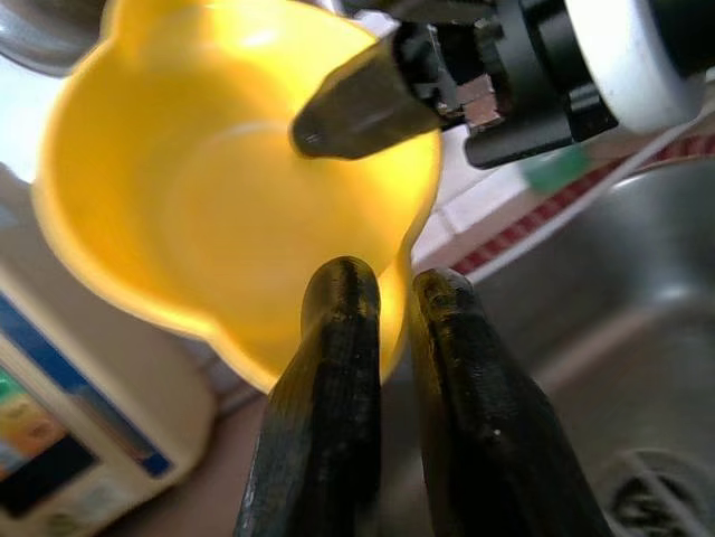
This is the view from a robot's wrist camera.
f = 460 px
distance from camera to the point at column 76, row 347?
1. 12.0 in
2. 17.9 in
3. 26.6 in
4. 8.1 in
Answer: 1. 12.0 in
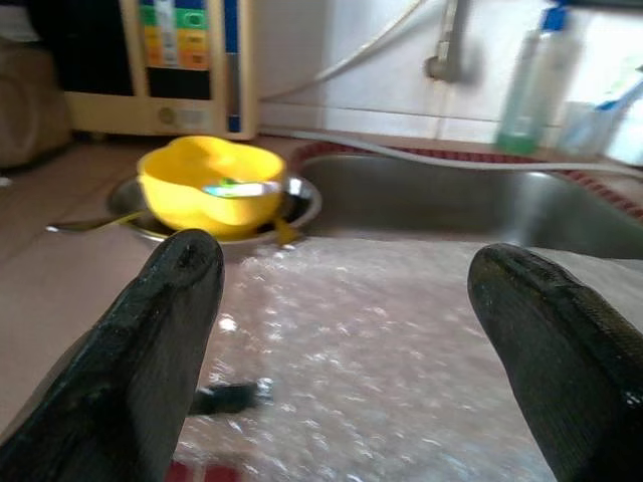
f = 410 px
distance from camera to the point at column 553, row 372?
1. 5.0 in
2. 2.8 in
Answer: 2. 2.8 in
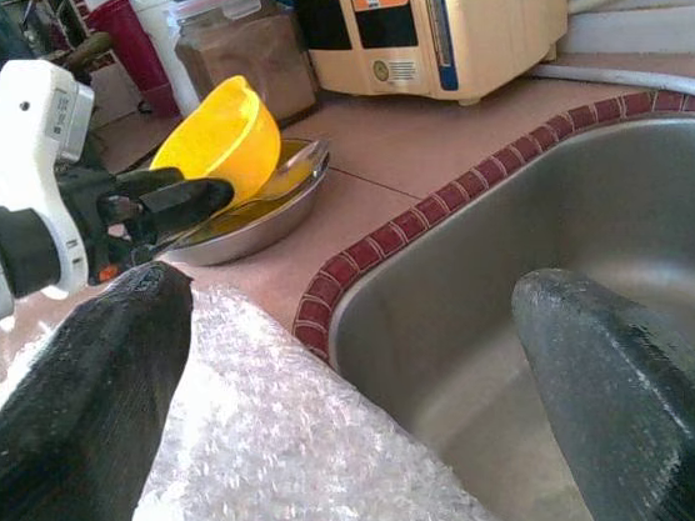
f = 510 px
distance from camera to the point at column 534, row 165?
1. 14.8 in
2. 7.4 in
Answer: 1. 14.8 in
